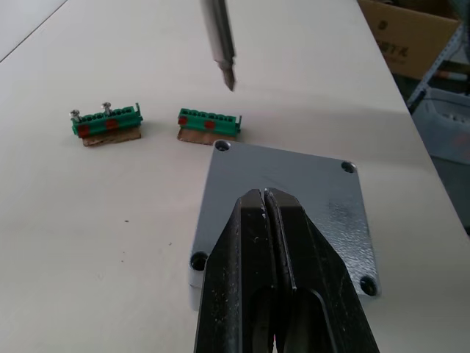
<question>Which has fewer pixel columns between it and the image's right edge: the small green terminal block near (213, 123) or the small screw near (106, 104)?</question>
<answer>the small green terminal block</answer>
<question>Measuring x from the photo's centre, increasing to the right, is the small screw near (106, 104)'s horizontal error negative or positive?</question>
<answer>negative</answer>
